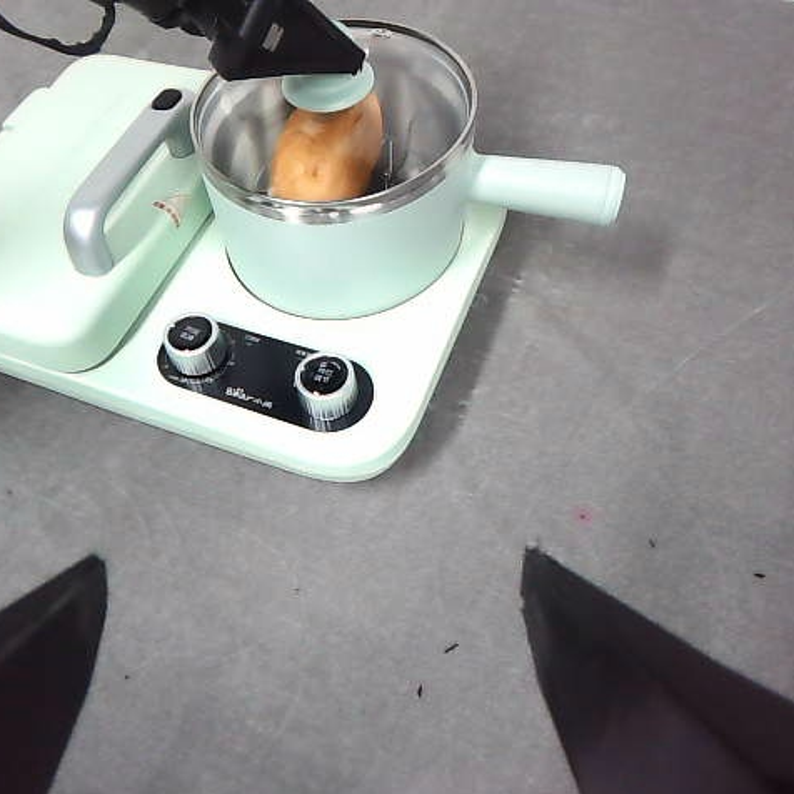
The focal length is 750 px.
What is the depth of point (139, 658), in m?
0.409
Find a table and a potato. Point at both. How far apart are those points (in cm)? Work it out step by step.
Table: at (633, 419), depth ≈ 44.9 cm
Potato: at (327, 145), depth ≈ 42.3 cm
Offset in the image plane ≈ 23.9 cm
Depth offset = 44.9 − 42.3 = 2.6 cm
Total distance = √(offset in the image plane² + depth offset²) = √(23.9² + 2.6²) = 24.0 cm
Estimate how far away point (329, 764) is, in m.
0.369
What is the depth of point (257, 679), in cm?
39.5
